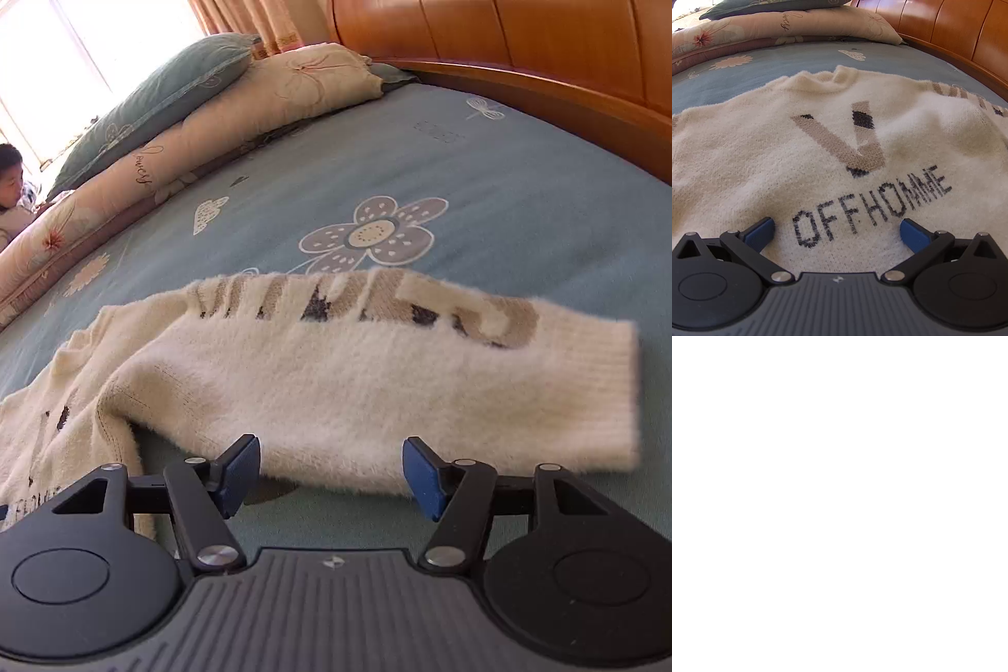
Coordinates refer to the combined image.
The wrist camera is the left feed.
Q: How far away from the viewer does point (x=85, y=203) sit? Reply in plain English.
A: 783 mm or so.
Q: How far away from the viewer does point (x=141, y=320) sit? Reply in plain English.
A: 407 mm or so.
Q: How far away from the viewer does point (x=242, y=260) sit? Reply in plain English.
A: 444 mm or so.
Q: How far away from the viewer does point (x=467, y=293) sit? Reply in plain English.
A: 238 mm or so.
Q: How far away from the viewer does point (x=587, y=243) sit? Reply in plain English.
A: 252 mm or so.
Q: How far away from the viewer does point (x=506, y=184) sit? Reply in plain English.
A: 343 mm or so.
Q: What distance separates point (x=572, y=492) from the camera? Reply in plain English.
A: Point (x=572, y=492) sits about 71 mm away.
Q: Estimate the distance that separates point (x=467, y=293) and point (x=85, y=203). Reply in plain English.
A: It's about 951 mm.
